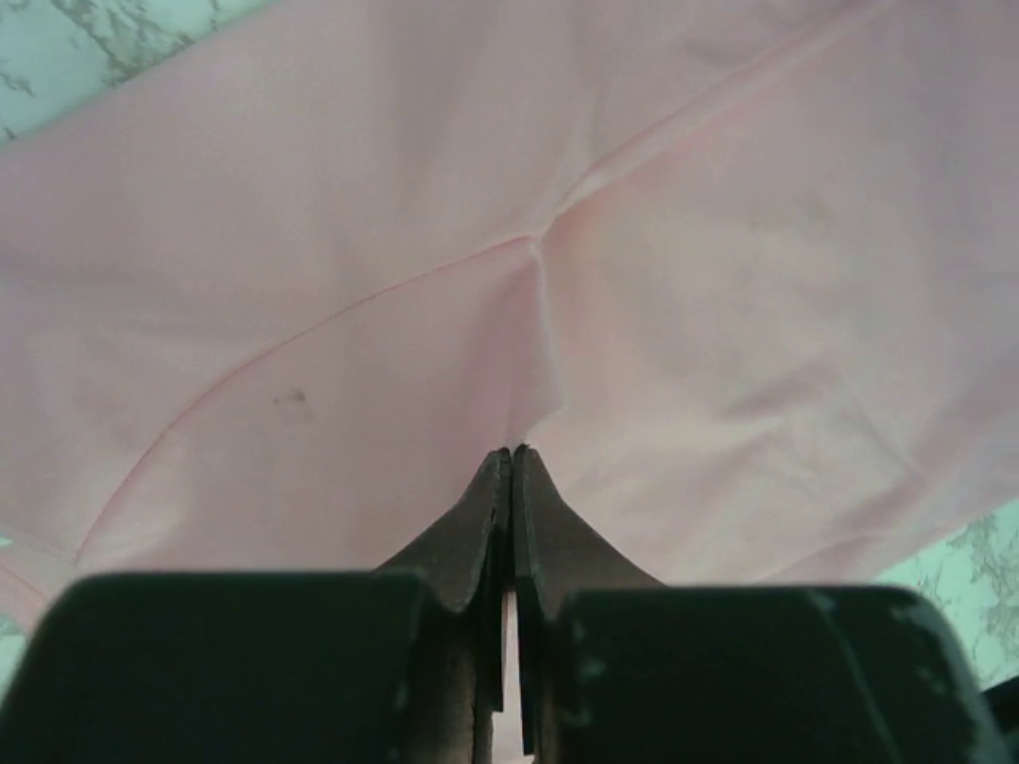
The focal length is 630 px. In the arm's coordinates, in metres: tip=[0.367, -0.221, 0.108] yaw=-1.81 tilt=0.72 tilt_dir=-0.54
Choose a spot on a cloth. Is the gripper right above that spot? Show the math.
Cloth: pixel (688, 245)
Going straight down, the gripper lands at: (452, 386)
Offset right in the picture ≈ 0.096 m
Offset up in the picture ≈ 0.052 m
Picture right, in the arm's axes = (cos(yaw), sin(yaw)) = (cos(-1.81), sin(-1.81)) = (-0.237, -0.972)
Picture up, in the arm's axes = (-sin(yaw), cos(yaw)) = (0.972, -0.237)
Move = offset right × picture right + offset up × picture up = 0.096 × (-0.237, -0.972) + 0.052 × (0.972, -0.237) = (0.028, -0.106) m
New position = tip + move = (0.367, -0.221) + (0.028, -0.106) = (0.395, -0.327) m
Length of the move = √(0.028² + (-0.106)²) = 0.110 m
Lined up (within 0.02 m)? 0.110 ≥ 0.02, so no
